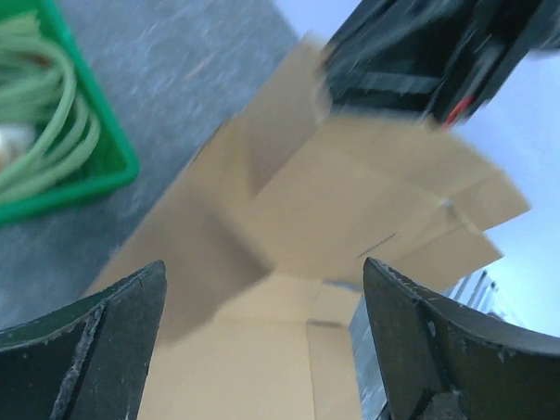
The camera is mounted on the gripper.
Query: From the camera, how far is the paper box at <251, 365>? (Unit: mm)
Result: About 414 mm.
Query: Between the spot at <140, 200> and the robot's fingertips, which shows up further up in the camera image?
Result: The spot at <140, 200>.
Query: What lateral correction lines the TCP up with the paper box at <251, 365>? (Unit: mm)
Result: 17 mm left.
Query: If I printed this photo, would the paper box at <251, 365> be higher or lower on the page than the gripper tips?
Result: Lower.
